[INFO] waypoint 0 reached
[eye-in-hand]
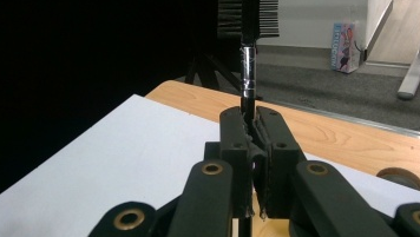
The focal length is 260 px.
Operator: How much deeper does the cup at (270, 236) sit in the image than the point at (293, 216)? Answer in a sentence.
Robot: The cup at (270, 236) is farther from the camera than the point at (293, 216) by 18.5 centimetres.
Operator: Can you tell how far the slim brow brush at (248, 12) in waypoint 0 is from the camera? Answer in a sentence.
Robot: In camera coordinates, the slim brow brush at (248, 12) in waypoint 0 has a depth of 10.2 centimetres.
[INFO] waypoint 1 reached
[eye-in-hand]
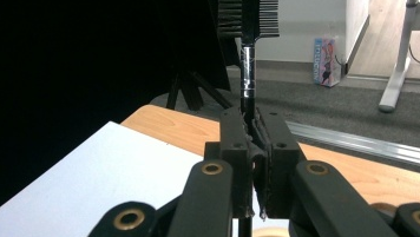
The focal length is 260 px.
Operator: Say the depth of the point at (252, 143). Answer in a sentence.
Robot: The estimated depth of the point at (252, 143) from the camera is 9.6 centimetres.
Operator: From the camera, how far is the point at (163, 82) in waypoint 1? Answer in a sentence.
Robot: The z-distance from the camera to the point at (163, 82) in waypoint 1 is 147.9 centimetres.
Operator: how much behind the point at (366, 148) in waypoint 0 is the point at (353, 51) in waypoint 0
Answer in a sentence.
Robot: Depth-wise, the point at (353, 51) in waypoint 0 exceeds the point at (366, 148) in waypoint 0 by 106.6 centimetres.
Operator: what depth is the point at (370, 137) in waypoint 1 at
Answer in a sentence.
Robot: From where the picture was taken, the point at (370, 137) in waypoint 1 is about 110.3 centimetres away.
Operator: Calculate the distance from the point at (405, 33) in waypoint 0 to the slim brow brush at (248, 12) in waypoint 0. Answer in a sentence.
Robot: Between the point at (405, 33) in waypoint 0 and the slim brow brush at (248, 12) in waypoint 0, the distance is 197.1 centimetres.
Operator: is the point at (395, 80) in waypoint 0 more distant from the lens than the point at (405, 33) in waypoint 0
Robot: No
